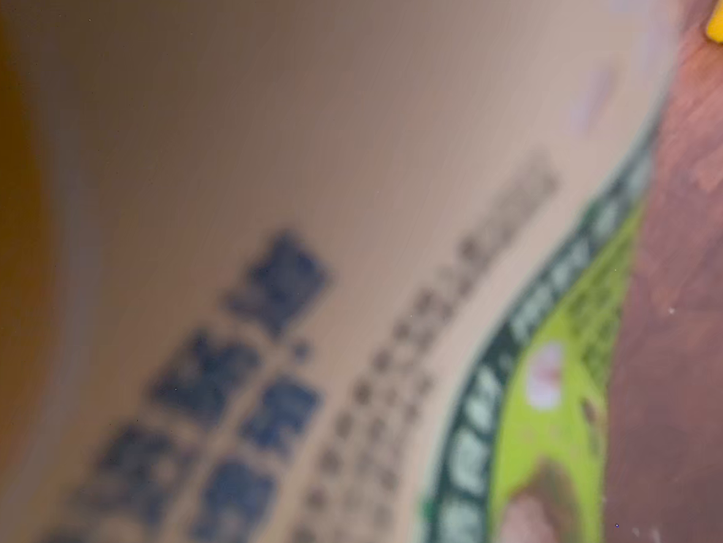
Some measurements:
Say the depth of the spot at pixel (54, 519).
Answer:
2.6 cm.
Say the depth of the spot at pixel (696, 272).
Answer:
13.3 cm.
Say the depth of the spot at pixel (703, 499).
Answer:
11.3 cm.
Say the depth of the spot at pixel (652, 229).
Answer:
13.8 cm.
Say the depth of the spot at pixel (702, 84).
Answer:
15.5 cm.
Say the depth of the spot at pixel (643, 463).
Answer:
11.6 cm.
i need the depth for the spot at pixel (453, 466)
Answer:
5.1 cm.
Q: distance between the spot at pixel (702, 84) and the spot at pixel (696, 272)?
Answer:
6.0 cm.
